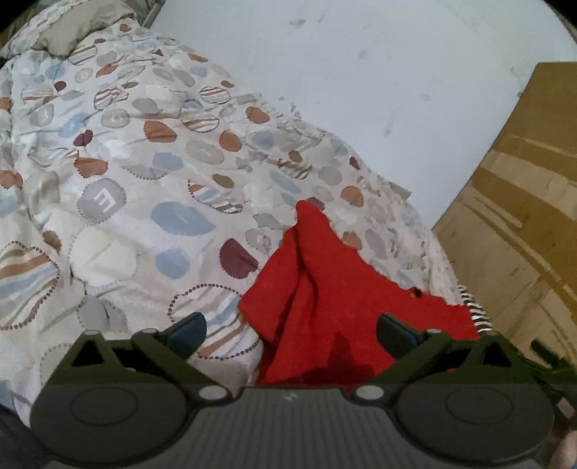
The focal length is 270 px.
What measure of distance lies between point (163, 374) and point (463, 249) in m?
1.46

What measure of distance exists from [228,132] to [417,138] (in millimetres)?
1265

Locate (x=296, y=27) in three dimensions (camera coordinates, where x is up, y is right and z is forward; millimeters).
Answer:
(1222, 25, 1088)

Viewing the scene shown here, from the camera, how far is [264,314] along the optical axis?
0.724ft

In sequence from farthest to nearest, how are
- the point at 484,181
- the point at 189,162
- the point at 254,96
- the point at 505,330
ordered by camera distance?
the point at 484,181
the point at 505,330
the point at 254,96
the point at 189,162

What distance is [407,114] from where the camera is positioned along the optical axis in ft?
4.16

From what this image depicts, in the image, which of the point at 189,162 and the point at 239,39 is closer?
the point at 189,162

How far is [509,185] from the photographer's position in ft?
3.32

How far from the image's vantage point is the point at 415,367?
0.232 feet

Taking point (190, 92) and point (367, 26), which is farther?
point (367, 26)

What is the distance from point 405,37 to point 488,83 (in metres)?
0.60

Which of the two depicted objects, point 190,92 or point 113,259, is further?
point 190,92

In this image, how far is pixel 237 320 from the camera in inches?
8.06

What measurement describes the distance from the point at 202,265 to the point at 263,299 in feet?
0.21

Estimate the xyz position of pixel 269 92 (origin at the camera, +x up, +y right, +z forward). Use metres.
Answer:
(0.870, -0.124, 1.288)

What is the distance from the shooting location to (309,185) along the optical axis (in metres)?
0.55

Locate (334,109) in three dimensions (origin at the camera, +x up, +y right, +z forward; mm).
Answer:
(768, 229, 1306)

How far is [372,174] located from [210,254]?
0.66m

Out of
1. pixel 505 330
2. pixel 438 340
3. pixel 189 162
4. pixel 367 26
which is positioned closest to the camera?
pixel 438 340

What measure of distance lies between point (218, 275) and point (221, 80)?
60.4 cm

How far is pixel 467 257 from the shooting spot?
114.5cm

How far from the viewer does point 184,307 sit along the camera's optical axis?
190 millimetres

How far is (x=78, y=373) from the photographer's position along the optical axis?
0.05 meters
